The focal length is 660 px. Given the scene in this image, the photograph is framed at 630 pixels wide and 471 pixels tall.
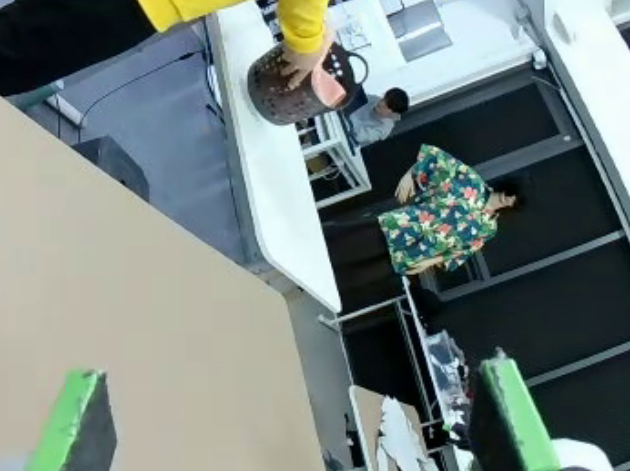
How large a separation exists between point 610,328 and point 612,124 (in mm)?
1502

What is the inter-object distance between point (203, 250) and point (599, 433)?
3.992m

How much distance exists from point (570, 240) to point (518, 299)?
58.3cm

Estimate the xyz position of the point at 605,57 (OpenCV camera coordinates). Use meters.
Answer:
(2.286, -1.370, 4.704)

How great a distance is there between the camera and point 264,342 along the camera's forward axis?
1.201 meters

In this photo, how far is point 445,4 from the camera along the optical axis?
4.969 meters

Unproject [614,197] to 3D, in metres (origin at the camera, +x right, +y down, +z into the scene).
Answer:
(2.218, -0.261, 4.546)

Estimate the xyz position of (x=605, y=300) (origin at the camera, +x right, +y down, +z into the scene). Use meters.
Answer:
(2.069, 0.485, 4.395)

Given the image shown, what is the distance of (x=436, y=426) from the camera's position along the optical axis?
3.934 meters

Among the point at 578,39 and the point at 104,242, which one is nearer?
the point at 104,242

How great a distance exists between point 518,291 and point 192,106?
2.773m

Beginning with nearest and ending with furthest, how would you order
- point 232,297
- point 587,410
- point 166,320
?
point 166,320 < point 232,297 < point 587,410

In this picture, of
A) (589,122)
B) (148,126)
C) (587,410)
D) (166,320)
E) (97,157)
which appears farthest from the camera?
(589,122)

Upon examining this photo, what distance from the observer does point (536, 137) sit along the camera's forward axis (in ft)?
16.078

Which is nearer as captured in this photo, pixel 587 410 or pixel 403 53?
pixel 587 410

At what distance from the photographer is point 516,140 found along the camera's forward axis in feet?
16.226

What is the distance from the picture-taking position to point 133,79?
2652 mm

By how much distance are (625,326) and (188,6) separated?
159.75 inches

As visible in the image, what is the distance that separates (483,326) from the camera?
4.611 metres

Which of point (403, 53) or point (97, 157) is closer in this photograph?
point (97, 157)

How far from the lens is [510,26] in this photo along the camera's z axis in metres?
4.815

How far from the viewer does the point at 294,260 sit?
162.2 centimetres

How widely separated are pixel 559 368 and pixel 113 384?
13.817 feet
